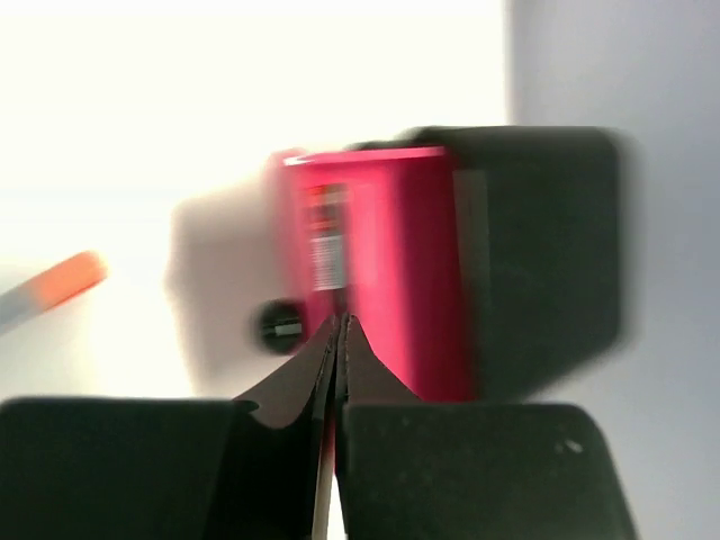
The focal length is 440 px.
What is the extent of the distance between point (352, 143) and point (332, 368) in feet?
1.093

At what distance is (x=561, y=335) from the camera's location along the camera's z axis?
0.290 m

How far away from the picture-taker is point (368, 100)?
405mm

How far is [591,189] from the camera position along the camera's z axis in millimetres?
293

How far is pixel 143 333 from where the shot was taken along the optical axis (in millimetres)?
316

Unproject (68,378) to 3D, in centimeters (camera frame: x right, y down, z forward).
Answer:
(-19.6, 6.8, 29.2)

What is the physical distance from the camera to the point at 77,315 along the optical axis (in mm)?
291

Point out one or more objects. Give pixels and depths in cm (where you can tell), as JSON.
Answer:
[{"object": "red-white pen", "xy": [327, 239]}, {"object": "black knob", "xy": [280, 325], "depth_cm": 26.6}]

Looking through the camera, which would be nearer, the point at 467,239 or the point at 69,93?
the point at 467,239

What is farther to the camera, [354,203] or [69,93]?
[69,93]

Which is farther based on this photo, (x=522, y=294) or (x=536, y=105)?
(x=536, y=105)

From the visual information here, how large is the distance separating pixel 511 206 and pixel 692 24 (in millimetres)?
319

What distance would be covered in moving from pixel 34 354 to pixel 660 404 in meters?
0.562

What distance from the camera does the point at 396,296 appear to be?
0.275 meters

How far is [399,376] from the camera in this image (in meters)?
0.284

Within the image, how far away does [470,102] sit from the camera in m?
0.480

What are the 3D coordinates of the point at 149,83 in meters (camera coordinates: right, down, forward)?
(-0.146, -0.134, 0.302)

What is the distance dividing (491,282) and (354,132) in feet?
0.720
